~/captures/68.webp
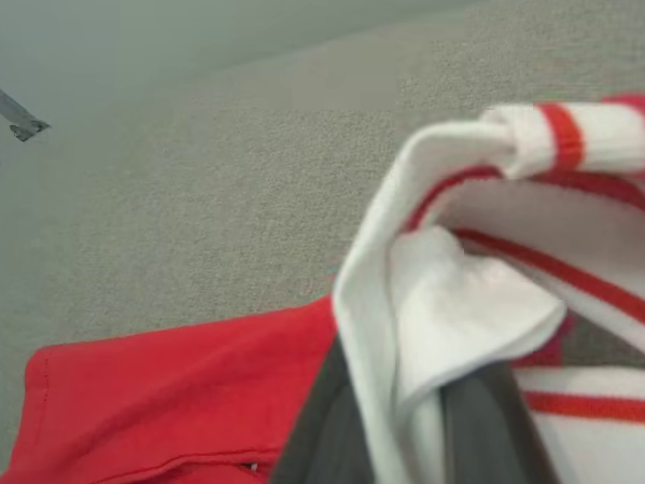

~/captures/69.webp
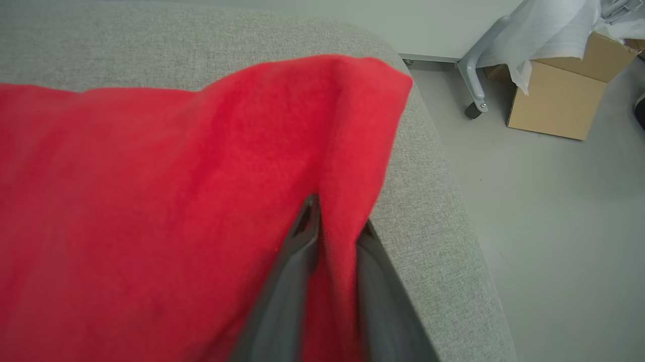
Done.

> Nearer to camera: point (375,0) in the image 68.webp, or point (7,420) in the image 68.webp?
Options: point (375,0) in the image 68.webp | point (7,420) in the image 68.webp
point (7,420) in the image 68.webp
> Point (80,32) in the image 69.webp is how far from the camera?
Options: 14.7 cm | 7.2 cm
14.7 cm
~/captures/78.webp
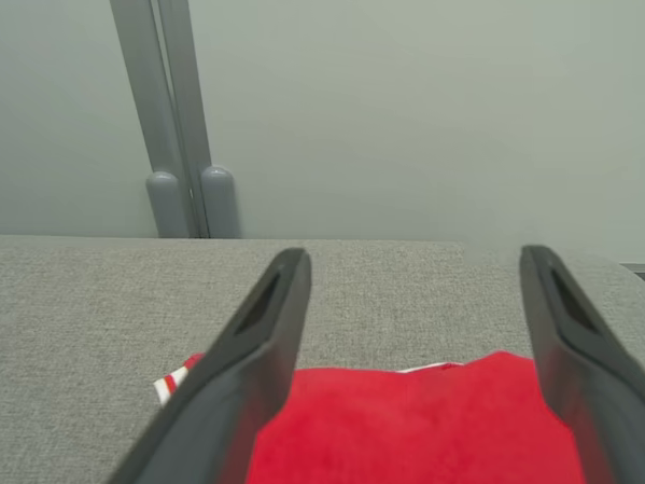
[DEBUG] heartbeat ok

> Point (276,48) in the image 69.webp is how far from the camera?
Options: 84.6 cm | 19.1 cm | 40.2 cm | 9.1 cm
19.1 cm
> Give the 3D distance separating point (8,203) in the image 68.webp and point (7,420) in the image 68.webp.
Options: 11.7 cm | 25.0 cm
25.0 cm
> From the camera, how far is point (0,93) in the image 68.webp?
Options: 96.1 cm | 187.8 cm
96.1 cm
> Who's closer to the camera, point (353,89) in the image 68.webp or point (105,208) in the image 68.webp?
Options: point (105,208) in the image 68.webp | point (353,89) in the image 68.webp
point (353,89) in the image 68.webp
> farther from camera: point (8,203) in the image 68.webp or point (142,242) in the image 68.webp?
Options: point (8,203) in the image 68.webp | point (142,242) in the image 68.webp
point (8,203) in the image 68.webp
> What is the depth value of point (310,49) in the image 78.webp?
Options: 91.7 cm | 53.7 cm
53.7 cm
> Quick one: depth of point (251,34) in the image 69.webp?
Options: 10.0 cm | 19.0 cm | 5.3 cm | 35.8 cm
19.0 cm
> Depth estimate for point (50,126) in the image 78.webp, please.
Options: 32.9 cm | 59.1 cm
59.1 cm
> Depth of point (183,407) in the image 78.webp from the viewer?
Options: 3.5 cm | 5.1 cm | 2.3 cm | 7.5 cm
7.5 cm
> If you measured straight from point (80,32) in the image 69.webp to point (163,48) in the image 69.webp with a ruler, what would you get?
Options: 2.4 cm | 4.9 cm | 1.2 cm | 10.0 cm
4.9 cm
